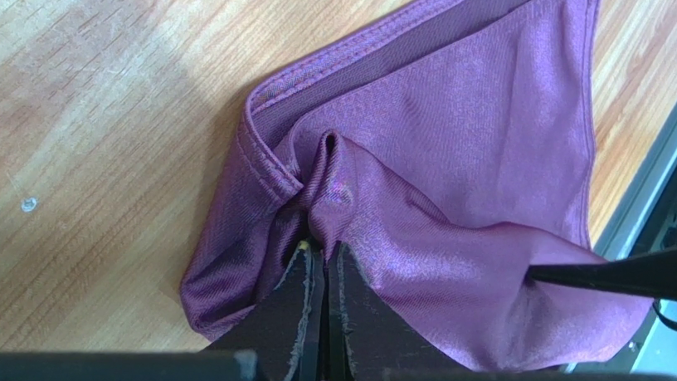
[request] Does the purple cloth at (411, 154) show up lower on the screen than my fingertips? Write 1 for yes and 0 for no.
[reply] 0
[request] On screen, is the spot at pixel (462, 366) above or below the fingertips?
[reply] below
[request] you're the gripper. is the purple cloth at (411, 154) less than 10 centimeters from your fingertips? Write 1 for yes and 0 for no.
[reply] 1
